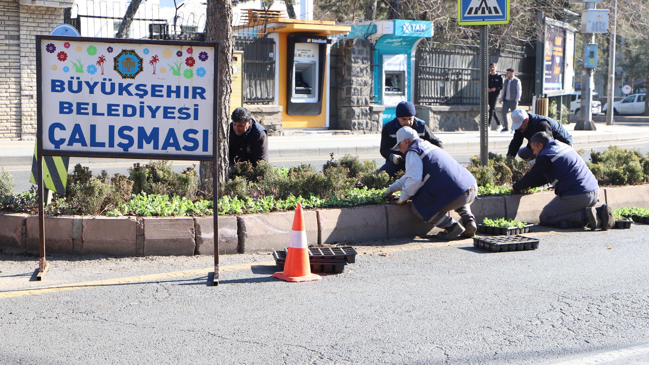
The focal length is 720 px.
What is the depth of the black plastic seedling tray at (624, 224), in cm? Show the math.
Edges: (614, 222), (633, 222)
True size ~ 20.9 cm
Size in the image = 633 - 614 = 19 px
Distance from the camera = focal length * true size / size in the image = 720 * 20.9 / 19 = 792.0 cm
